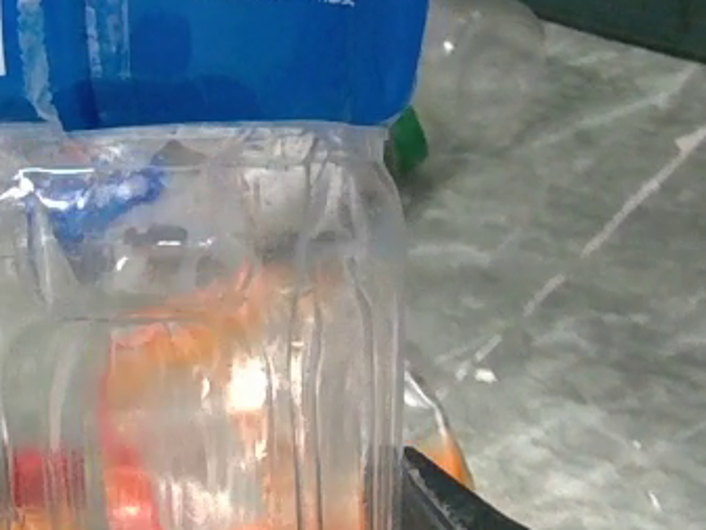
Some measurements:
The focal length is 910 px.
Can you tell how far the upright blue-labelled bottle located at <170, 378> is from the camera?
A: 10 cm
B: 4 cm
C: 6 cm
A

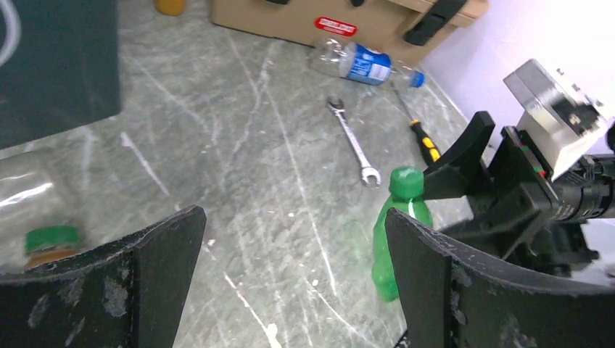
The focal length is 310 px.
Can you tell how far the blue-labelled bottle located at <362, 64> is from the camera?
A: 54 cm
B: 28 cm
A

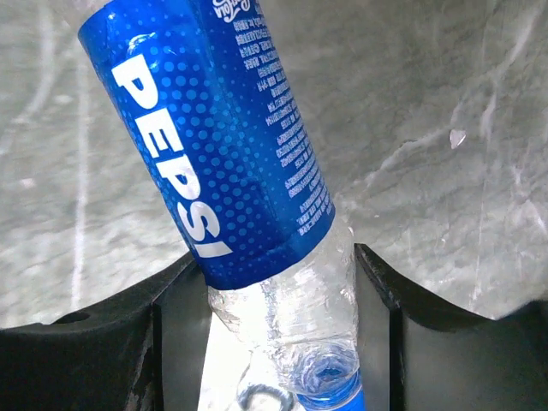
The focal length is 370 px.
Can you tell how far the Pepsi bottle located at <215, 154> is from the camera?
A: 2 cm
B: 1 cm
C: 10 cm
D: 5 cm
C

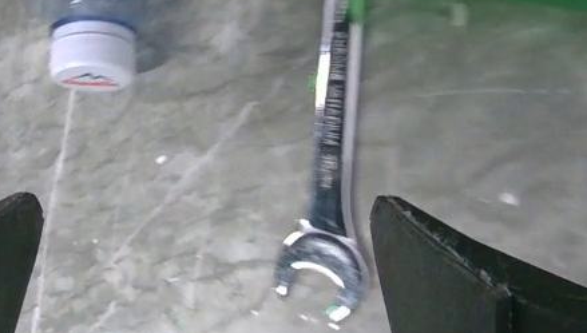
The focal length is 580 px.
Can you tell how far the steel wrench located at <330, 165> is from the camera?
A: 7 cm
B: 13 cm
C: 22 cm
C

